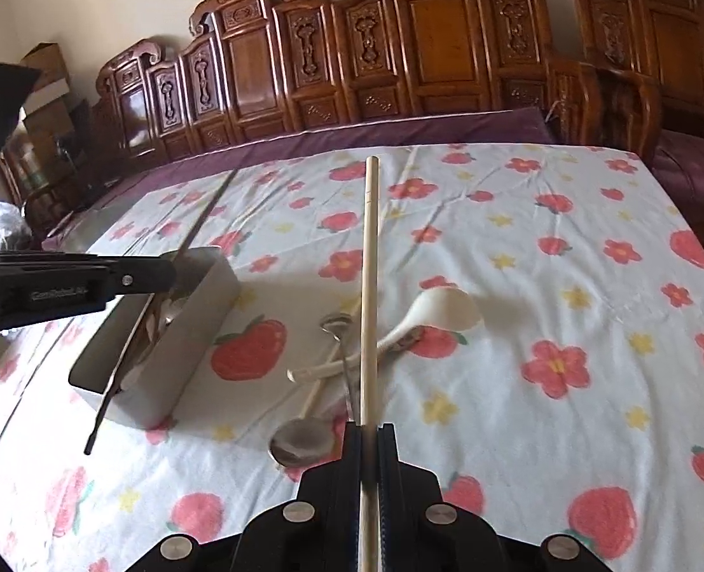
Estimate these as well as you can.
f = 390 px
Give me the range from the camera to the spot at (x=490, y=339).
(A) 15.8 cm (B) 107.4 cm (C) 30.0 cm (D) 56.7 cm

(C) 30.0 cm

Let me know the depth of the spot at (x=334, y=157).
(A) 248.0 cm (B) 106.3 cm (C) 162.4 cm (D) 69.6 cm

(D) 69.6 cm

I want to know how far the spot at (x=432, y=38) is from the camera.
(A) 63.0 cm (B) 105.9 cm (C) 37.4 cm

(B) 105.9 cm

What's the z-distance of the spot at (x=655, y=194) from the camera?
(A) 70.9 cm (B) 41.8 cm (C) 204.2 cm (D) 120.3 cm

(B) 41.8 cm

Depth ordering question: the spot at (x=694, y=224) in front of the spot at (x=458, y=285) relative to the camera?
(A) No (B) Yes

(A) No

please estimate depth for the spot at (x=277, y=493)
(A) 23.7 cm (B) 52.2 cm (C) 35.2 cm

(A) 23.7 cm

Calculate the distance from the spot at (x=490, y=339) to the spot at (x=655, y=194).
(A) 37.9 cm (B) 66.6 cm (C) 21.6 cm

(A) 37.9 cm

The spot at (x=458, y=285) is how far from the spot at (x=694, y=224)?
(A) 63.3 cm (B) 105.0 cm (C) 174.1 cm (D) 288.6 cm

(A) 63.3 cm

